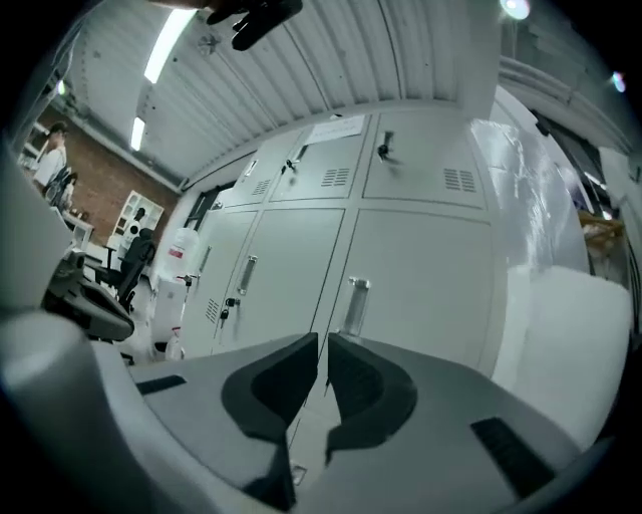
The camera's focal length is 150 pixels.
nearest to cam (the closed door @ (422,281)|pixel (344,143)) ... The closed door @ (422,281)
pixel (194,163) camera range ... 245.0 cm
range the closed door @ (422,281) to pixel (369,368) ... 20.8 cm
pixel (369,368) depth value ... 6.4 cm
